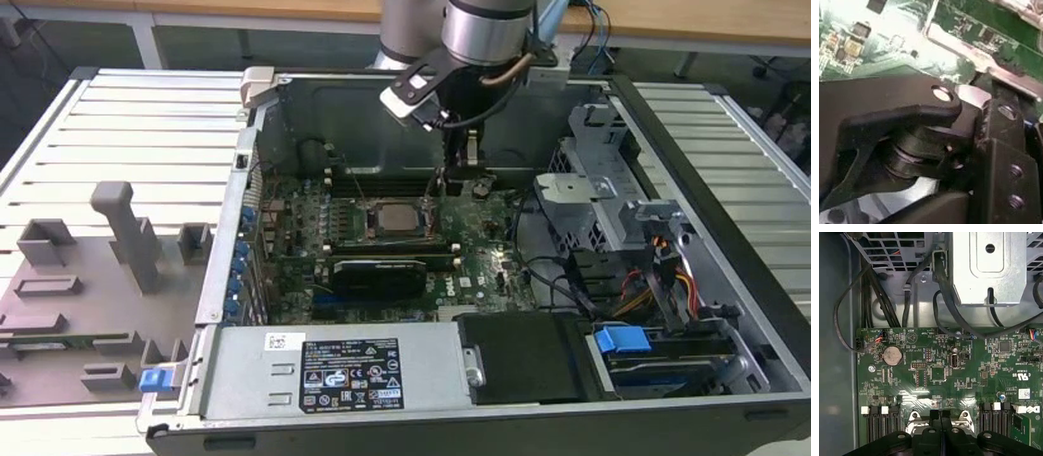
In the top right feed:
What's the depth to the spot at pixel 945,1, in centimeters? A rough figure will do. 19 centimeters
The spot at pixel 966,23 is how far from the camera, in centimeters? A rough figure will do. 19 centimeters
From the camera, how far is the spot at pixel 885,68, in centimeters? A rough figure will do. 21 centimeters
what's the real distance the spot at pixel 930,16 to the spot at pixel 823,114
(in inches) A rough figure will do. 4 inches
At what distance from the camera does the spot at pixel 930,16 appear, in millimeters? 188 millimeters
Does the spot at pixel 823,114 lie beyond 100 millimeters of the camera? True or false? false
